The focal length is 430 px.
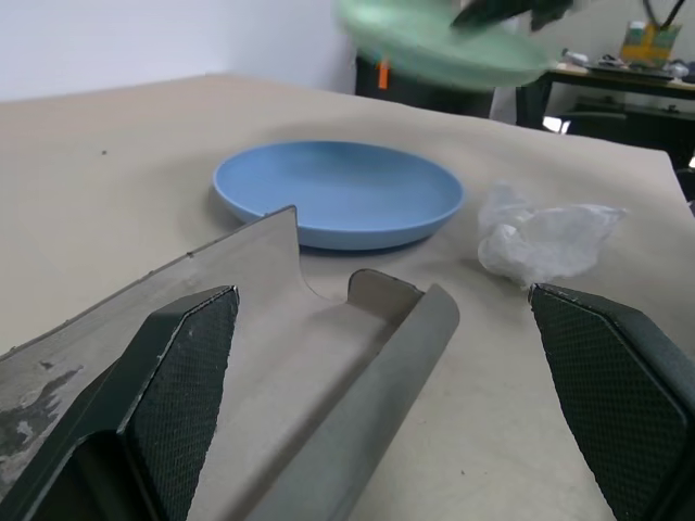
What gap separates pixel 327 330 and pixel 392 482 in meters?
0.080

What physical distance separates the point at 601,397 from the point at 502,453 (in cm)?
10.6

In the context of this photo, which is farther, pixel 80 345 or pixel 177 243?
pixel 177 243

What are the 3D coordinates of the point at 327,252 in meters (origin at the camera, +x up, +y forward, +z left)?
(0.008, 0.283, 0.014)

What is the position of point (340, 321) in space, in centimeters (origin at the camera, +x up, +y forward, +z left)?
(-3.0, 21.8, 0.4)

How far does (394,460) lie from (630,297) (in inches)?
7.65

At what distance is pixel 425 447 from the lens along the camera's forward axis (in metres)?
0.166

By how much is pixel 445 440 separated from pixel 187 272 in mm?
122

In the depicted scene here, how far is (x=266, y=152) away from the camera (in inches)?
15.69

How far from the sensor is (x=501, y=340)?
22.2 cm

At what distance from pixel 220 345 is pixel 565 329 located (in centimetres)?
7.0

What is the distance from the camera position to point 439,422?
0.177 meters

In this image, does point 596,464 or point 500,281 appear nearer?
point 596,464

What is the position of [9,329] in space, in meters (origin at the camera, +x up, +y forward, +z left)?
(-0.032, 0.207, 0.166)

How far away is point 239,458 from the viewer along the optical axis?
0.150 metres

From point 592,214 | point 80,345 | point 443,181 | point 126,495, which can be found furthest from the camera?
point 443,181

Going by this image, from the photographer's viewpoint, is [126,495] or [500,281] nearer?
[126,495]

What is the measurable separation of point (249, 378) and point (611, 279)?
0.786 ft

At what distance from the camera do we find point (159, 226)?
305 millimetres

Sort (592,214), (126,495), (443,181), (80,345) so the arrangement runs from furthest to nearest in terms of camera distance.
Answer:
(443,181) → (592,214) → (80,345) → (126,495)

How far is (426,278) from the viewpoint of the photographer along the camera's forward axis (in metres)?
0.267

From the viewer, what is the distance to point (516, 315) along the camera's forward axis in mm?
240

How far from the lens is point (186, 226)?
0.305 m
